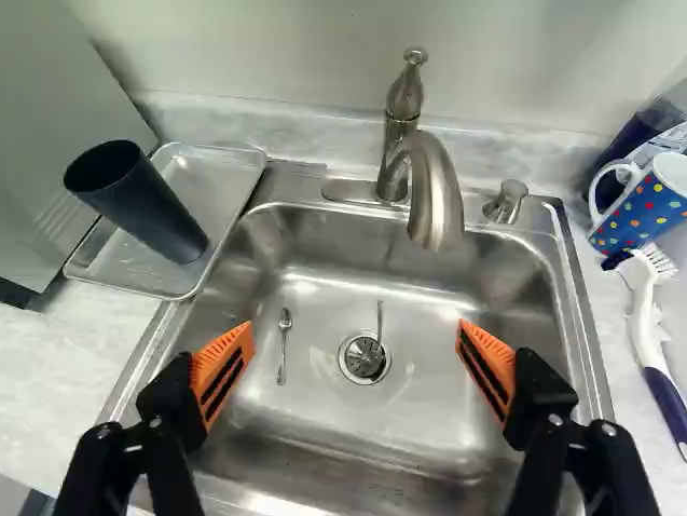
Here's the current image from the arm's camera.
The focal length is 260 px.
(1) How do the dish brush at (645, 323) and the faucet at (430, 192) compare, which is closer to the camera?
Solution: the faucet
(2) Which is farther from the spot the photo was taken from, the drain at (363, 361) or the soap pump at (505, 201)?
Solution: the drain
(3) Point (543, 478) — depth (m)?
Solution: around 0.078 metres
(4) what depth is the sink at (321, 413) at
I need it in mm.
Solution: around 496 millimetres
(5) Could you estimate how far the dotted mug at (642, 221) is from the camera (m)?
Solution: around 0.329 metres
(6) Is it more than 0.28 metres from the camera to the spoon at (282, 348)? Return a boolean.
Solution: true
